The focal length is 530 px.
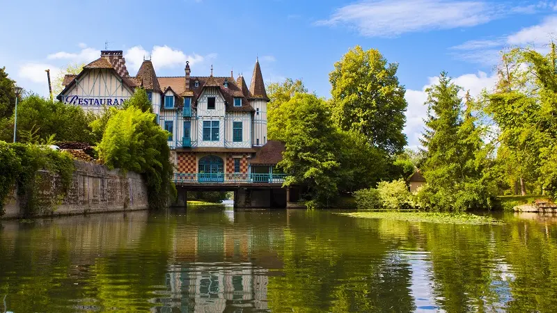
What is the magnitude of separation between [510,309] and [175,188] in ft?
126

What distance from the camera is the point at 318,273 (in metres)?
8.05

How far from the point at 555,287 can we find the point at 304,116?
37152 millimetres

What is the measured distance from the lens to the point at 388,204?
140 ft

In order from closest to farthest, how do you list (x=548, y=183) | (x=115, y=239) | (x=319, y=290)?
1. (x=319, y=290)
2. (x=115, y=239)
3. (x=548, y=183)

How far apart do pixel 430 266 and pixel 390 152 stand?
143 ft

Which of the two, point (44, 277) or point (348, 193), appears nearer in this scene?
point (44, 277)

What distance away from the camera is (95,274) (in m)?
7.64

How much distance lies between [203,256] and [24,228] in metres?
8.42

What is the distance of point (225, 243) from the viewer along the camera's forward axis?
40.8 feet

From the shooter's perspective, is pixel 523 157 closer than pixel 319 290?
No

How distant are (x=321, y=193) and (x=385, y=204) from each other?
5.40m

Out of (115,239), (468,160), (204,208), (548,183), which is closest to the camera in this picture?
(115,239)

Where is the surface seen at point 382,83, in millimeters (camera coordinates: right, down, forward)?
(10025, -7007, 50625)

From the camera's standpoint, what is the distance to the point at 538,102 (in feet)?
103

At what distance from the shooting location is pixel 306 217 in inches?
1052

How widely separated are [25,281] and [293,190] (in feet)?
134

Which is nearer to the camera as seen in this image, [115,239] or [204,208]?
[115,239]

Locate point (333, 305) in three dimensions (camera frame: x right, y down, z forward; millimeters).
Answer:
(604, 1644, 5812)

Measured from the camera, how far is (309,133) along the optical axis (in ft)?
140

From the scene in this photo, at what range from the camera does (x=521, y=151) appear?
3055cm

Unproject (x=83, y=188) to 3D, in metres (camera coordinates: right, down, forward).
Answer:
(-9.67, 1.60, 26.03)

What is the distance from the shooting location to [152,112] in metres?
45.4
